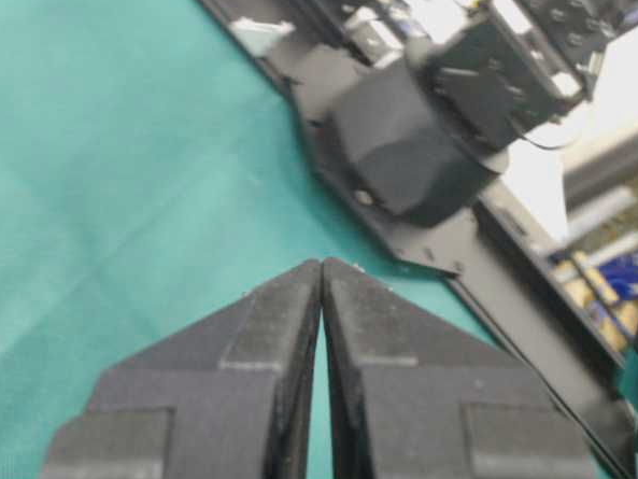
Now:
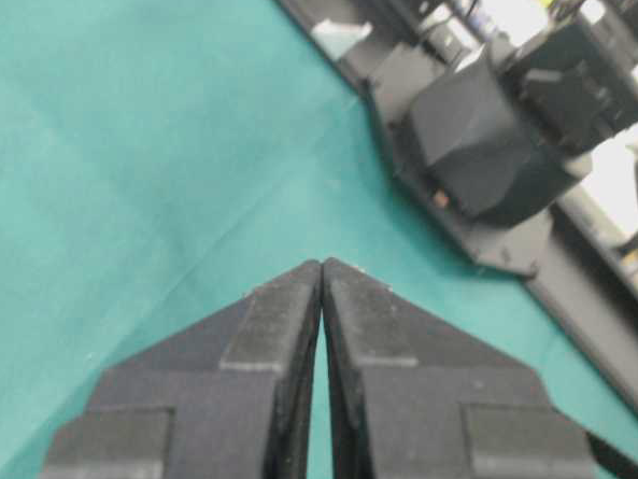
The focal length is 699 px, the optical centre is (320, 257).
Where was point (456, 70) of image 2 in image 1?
[377, 68]
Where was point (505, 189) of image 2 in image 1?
[426, 188]
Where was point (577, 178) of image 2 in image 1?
[496, 173]
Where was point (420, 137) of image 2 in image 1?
[342, 136]
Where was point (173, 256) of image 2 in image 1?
[81, 249]
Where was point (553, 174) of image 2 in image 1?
[473, 173]
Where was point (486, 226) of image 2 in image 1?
[409, 225]
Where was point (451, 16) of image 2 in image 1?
[377, 19]
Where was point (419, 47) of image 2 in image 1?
[342, 48]
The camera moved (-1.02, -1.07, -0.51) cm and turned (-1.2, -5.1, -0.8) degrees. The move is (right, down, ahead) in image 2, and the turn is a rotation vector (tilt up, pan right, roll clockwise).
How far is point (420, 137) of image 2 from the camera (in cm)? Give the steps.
In image 1: (342, 136)
Lens distortion: small
Corrected for the turn = (342, 136) rotated by (1.2, 5.1, 0.8) degrees = (407, 121)
Shift in y = 121 - 137 = -16 px
Pixels from centre = 121 - 257 = -136 px
Depth = (focal length * move down - pixels from centre * move ahead) / shift = (699 * (-1.07) - (-136) * (-0.51)) / (-16) = (-747.93 - 69.36) / (-16) = -817.29 / (-16) = 51.1 cm
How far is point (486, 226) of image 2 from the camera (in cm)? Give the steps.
In image 1: (409, 225)
Lens distortion: small
Corrected for the turn = (409, 225) rotated by (1.2, 5.1, 0.8) degrees = (474, 211)
Shift in y = 211 - 226 = -15 px
Pixels from centre = 211 - 257 = -46 px
Depth = (focal length * move down - pixels from centre * move ahead) / shift = (699 * (-1.07) - (-46) * (-0.51)) / (-15) = (-747.93 - 23.46) / (-15) = -771.39 / (-15) = 51.4 cm
